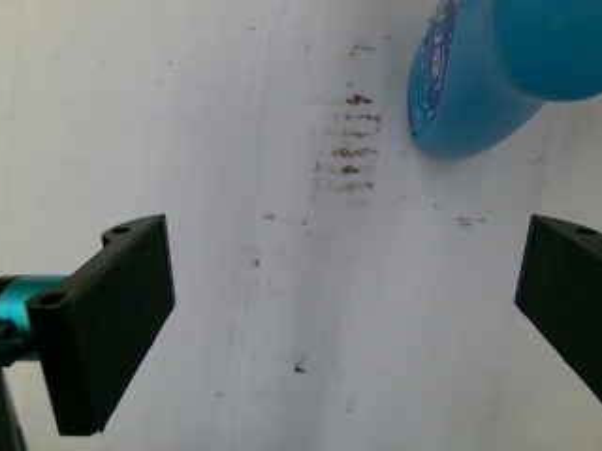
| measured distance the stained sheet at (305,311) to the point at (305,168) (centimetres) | 9.4 |
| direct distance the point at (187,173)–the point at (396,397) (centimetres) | 20.4 |
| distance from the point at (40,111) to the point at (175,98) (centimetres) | 9.9 |
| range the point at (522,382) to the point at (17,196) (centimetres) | 36.5 |
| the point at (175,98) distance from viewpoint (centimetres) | 27.7 |
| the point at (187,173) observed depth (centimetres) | 27.7 |
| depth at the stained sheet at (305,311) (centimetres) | 27.1 |
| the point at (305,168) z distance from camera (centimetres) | 26.9 |
